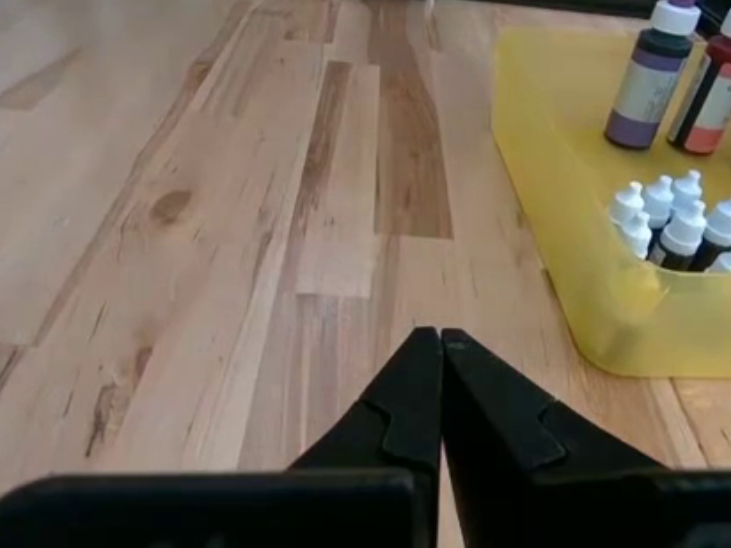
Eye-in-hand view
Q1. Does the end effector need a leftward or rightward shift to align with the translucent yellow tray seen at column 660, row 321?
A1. right

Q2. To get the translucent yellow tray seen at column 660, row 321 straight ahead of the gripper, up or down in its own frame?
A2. down

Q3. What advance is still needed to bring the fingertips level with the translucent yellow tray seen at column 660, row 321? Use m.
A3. 0.106 m

